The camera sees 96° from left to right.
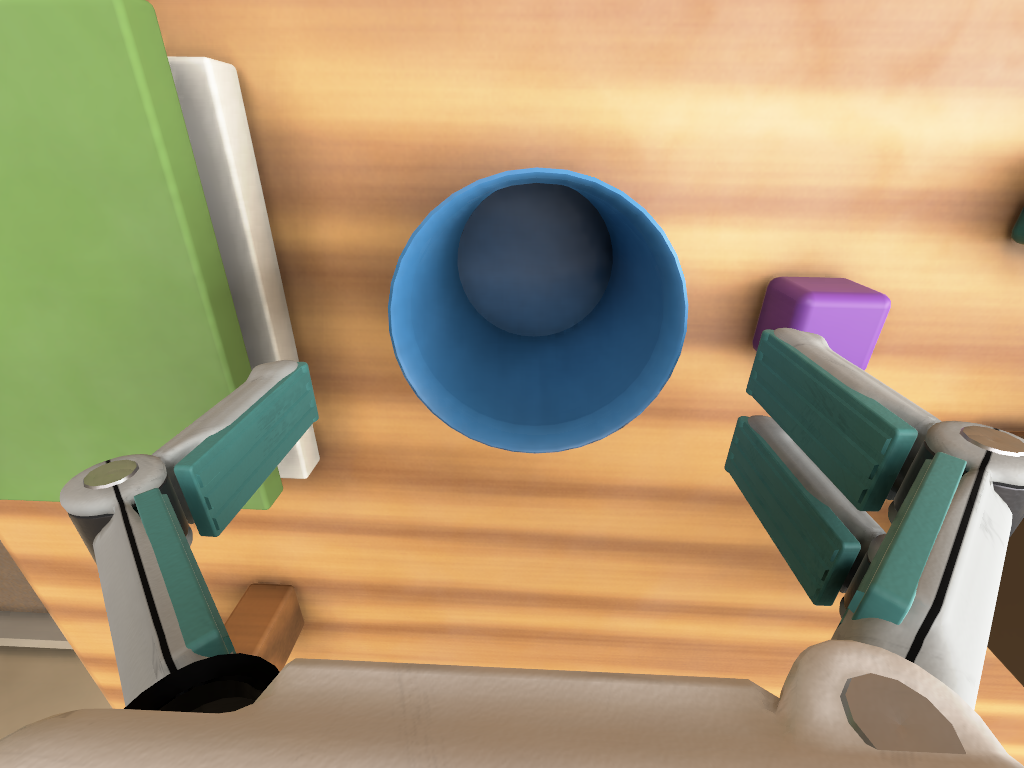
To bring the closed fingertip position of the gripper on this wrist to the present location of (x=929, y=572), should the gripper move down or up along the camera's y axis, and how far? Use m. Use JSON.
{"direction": "down", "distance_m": 0.017}

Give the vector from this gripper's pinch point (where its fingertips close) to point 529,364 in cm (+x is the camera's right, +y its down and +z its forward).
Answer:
(0.3, -1.1, 5.7)

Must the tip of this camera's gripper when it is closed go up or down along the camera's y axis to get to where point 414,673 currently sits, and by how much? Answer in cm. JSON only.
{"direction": "down", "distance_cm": 2.3}

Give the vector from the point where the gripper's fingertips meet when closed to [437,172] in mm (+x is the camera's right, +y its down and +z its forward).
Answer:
(-34, -88, 55)

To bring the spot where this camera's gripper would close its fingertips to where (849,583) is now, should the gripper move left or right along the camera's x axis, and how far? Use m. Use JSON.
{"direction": "right", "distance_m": 0.067}

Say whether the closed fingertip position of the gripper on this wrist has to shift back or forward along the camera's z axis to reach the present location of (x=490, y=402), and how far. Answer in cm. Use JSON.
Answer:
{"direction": "forward", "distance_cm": 2.5}

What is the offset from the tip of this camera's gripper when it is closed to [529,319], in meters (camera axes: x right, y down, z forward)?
(0.004, -0.033, 0.078)

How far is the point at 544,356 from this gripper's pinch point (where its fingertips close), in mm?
65

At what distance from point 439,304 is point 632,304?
69 millimetres

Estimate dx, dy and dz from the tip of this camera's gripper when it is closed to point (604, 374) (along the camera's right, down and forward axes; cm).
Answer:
(2.8, -0.7, 2.8)

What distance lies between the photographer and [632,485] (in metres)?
0.252

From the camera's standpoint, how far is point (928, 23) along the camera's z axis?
0.158 meters

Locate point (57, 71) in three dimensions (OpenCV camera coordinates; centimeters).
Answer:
(-12.8, -8.8, 12.9)

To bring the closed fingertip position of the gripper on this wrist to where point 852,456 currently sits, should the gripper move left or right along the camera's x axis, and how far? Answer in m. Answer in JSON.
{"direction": "right", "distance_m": 0.059}

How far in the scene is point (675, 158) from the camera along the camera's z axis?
0.179 meters

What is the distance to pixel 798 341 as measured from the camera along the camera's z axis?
0.355ft

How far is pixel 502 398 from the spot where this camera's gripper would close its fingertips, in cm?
3.1

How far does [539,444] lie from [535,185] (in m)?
0.106

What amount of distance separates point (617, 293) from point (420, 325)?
0.272ft

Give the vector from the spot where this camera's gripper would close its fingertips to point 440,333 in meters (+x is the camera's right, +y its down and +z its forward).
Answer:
(-0.029, -0.021, 0.029)
